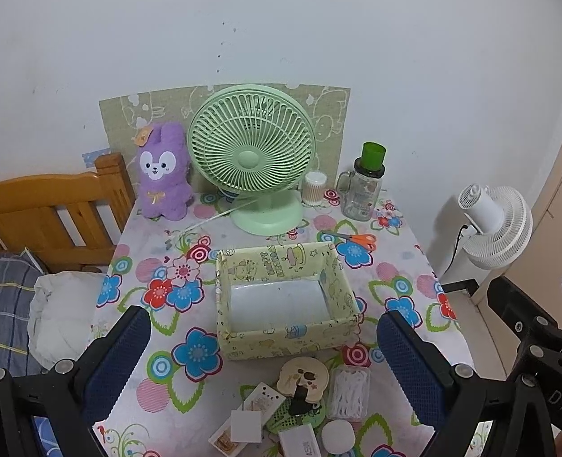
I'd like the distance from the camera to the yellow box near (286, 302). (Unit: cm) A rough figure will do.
Somewhere near 47 cm.
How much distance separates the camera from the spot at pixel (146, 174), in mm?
560 mm.
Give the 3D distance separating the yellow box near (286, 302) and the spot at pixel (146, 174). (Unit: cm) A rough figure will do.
approx 41 cm
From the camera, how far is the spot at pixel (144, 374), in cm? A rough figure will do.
Around 36 cm.
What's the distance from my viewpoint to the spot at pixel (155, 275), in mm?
Depth: 505 mm.
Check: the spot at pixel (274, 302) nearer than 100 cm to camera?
yes
